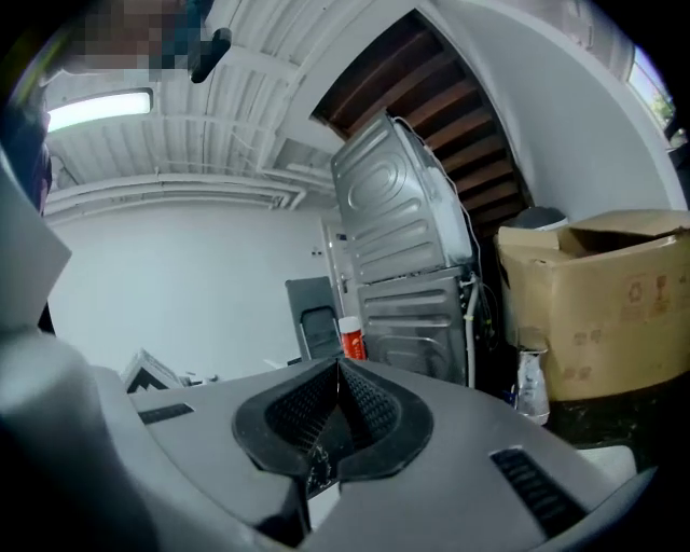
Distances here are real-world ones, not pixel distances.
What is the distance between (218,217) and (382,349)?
2.163m

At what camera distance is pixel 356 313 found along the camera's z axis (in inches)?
95.07

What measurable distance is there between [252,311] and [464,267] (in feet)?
6.137

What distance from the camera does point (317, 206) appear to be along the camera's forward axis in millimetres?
2434

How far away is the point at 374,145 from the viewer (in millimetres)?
658

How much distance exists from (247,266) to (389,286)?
1.654 meters

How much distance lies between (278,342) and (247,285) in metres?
0.734

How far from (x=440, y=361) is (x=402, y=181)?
736 mm

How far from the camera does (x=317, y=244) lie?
2.308 meters

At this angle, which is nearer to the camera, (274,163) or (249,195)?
(274,163)

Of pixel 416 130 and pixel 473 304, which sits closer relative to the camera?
pixel 473 304

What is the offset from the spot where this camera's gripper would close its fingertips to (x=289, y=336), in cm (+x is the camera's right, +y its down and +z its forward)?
(-64.5, 66.4, 168.1)

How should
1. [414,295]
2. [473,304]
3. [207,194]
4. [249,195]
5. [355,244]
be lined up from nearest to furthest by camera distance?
[473,304], [414,295], [355,244], [207,194], [249,195]

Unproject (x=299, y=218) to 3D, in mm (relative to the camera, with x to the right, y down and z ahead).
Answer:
(-662, -827, 2227)

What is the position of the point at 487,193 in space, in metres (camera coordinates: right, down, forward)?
(1.518, -0.877, 1.296)

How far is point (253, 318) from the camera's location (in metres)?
1.618

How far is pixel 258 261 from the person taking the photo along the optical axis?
5.849 ft

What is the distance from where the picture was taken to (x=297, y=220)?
219.4cm

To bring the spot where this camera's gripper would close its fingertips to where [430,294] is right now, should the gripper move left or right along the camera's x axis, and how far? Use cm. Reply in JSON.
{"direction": "right", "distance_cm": 32.3}

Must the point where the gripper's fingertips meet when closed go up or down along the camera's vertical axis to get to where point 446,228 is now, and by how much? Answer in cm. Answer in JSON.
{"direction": "up", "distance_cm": 22.9}

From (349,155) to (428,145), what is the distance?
0.948 meters

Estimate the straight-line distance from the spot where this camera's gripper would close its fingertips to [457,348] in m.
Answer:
0.601

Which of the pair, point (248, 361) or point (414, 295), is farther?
point (248, 361)

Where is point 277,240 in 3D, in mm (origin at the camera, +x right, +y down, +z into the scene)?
(-865, -446, 1976)

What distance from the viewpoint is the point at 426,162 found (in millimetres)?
631

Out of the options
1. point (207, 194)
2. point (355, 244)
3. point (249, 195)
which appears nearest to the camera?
point (355, 244)

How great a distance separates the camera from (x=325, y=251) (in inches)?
92.43
